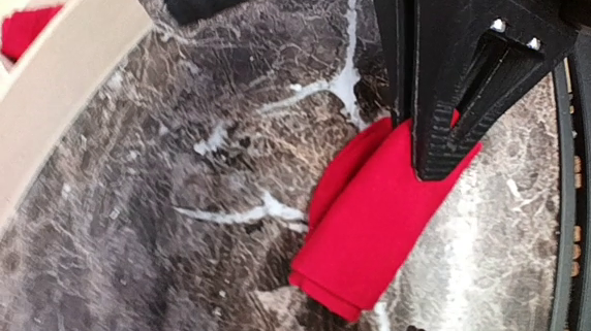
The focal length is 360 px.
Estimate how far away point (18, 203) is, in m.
0.16
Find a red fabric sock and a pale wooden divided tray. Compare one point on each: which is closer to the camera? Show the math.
Red fabric sock: at (366, 231), depth ≈ 11.9 cm
Pale wooden divided tray: at (101, 21), depth ≈ 15.5 cm
Comparison: 11.9 < 15.5
Closer to the camera: red fabric sock
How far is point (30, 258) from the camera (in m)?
0.15
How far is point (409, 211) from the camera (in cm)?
12.4
